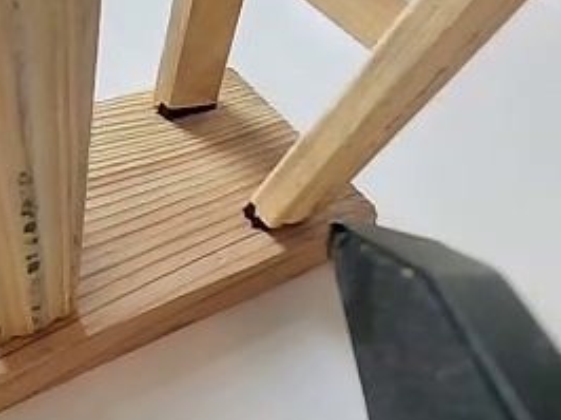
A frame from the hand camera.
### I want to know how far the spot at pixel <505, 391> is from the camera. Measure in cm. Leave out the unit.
6.2

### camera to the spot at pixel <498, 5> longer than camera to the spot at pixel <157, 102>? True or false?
False

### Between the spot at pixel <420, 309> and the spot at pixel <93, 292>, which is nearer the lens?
spot at pixel <420, 309>

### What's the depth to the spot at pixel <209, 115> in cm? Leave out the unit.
32.0

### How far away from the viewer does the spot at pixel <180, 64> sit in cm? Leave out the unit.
29.2

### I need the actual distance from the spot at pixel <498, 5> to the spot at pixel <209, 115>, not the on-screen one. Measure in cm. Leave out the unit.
17.7

